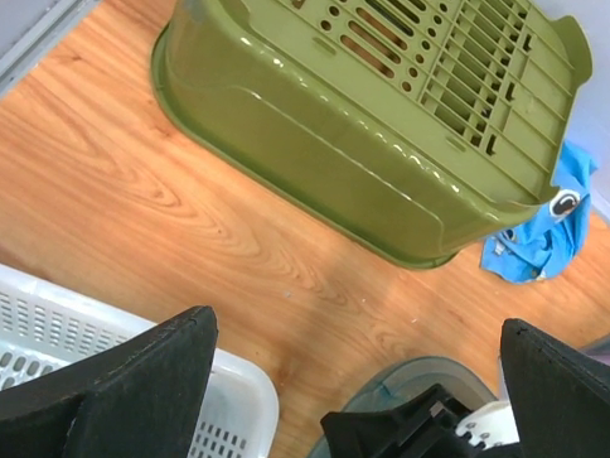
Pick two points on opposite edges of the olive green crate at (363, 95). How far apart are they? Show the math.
True size: about 38.7 cm
Edge pixels: (165, 112), (570, 112)
Size in the image = 570 - 165 = 405 px
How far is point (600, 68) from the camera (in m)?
0.54
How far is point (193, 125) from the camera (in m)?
0.45
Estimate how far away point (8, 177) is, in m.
0.39
